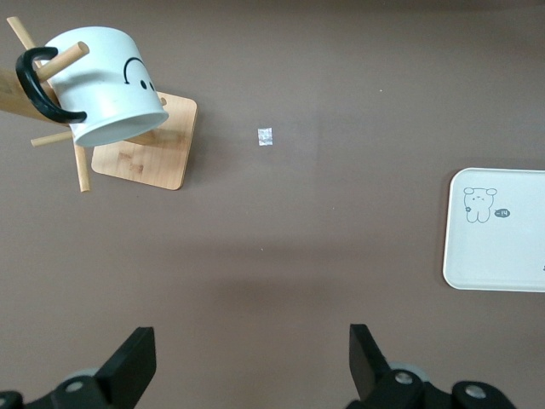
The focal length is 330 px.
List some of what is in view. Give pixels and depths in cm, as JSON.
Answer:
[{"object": "cup", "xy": [103, 85], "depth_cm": 29.1}, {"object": "small pale scrap", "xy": [266, 137], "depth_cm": 57.9}]

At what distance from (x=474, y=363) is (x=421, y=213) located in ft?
1.01

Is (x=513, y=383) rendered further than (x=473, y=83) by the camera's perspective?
Yes

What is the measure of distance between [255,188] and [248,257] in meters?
0.12

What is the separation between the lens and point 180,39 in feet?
1.85

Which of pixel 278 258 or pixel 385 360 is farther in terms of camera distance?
pixel 278 258

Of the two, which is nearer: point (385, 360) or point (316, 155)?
point (385, 360)

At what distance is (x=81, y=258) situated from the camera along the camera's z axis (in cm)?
59.8

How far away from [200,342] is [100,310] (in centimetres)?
19.5

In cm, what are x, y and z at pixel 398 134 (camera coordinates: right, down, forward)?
(21.8, -13.0, 57.9)

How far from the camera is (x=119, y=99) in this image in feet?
0.97

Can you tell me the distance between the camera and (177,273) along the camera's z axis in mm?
600

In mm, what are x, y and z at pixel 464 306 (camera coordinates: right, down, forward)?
(351, 182, 607)

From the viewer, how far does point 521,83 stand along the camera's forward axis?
57.2 cm

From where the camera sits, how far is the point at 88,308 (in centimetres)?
60.6

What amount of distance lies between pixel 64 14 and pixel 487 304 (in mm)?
912

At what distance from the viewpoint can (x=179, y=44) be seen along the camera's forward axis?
0.56m

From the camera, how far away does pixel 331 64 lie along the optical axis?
0.57 meters
